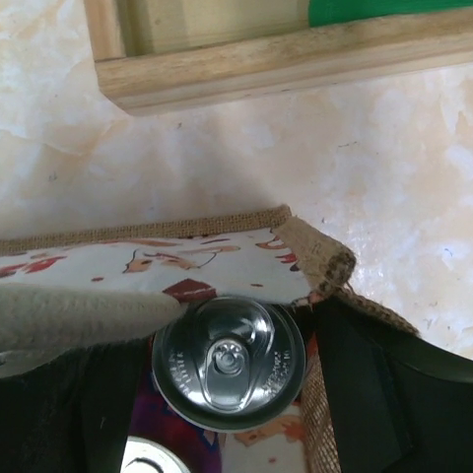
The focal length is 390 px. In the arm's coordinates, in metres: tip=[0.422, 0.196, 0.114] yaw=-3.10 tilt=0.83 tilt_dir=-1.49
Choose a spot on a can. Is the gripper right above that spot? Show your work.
Can: at (229, 362)
Spot straight below the gripper: (233, 292)
Offset right in the image: about 0.000 m
Offset up in the image: about -0.020 m
Image right, in the arm's axes = (cos(yaw), sin(yaw)) = (cos(-3.10), sin(-3.10)) = (-0.999, -0.042)
Image up, in the arm's axes = (-sin(yaw), cos(yaw)) = (0.042, -0.999)
Move = offset right * image right + offset up * image up = 0.000 * (-0.999, -0.042) + (-0.020) * (0.042, -0.999) = (-0.001, 0.020) m
New position = tip + move = (0.422, 0.196) + (-0.001, 0.020) = (0.421, 0.216) m
Length of the move = sqrt((-0.001)^2 + 0.020^2) = 0.02002 m
Lined up (within 0.02 m)? 0.02002 >= 0.02, so no
